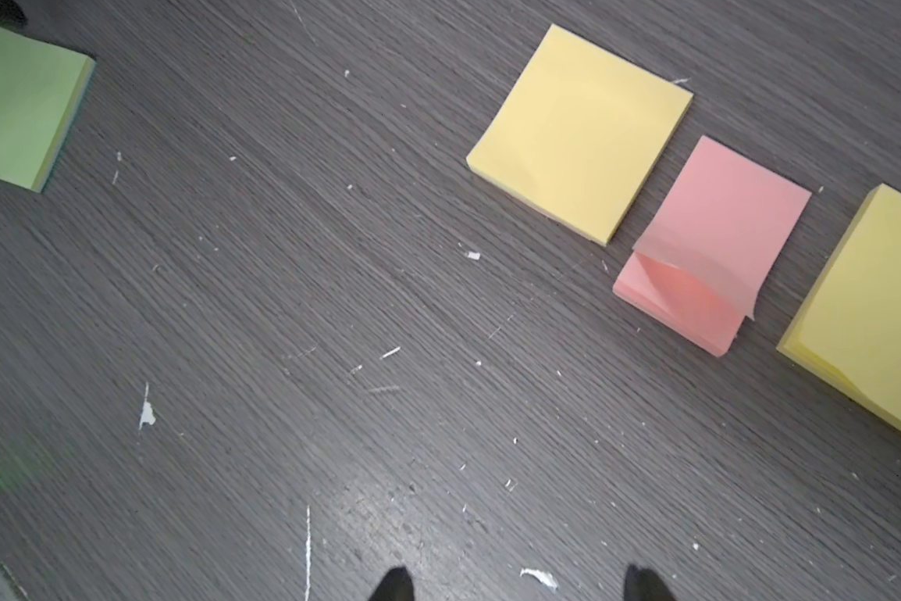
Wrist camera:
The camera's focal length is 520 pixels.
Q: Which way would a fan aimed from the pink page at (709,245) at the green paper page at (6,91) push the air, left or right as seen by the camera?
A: left
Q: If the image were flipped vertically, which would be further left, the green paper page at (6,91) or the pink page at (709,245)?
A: the green paper page
